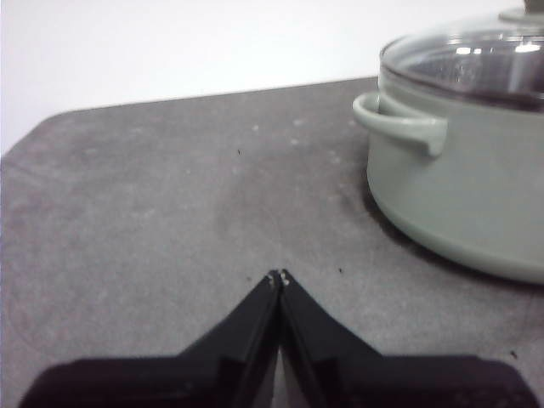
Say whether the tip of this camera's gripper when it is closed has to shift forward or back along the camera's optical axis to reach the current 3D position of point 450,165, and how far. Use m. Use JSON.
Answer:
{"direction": "forward", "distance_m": 0.115}

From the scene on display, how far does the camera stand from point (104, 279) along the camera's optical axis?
31.7cm

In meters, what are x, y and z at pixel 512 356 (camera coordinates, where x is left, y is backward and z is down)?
(-0.141, -0.233, 0.092)

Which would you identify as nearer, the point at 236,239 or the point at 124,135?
the point at 236,239

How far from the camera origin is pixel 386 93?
0.286 meters

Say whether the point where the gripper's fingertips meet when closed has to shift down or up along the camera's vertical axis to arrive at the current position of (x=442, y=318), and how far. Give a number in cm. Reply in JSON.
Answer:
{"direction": "down", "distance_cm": 5.0}

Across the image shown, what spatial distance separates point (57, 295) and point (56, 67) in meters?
0.518

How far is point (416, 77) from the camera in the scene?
0.256 meters

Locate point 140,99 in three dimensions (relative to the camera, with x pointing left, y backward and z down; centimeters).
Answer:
(25.7, -72.3, -19.5)

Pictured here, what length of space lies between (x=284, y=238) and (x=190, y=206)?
0.115 meters

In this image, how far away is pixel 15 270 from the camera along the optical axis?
0.335 metres

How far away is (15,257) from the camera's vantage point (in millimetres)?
350

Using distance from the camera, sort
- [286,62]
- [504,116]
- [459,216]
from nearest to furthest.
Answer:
[504,116] < [459,216] < [286,62]

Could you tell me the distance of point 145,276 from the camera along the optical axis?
1.038ft

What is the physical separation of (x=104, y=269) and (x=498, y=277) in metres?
0.313

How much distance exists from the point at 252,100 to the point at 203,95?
0.110 metres

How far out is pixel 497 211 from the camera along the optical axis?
23.9 centimetres

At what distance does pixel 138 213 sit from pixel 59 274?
9.5 centimetres

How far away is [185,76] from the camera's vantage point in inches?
28.40

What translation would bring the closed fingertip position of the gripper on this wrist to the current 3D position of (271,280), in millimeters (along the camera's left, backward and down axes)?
(2, 12, -3)

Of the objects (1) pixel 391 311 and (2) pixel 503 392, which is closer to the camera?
(2) pixel 503 392

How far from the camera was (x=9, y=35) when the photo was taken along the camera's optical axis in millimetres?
627

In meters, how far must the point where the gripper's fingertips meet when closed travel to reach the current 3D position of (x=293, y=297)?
0.026

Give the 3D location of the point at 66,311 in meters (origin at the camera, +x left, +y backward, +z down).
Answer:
(0.158, -0.290, 0.080)

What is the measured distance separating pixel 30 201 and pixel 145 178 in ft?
0.413

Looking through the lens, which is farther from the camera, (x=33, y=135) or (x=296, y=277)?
(x=33, y=135)

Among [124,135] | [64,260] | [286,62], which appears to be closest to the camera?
[64,260]
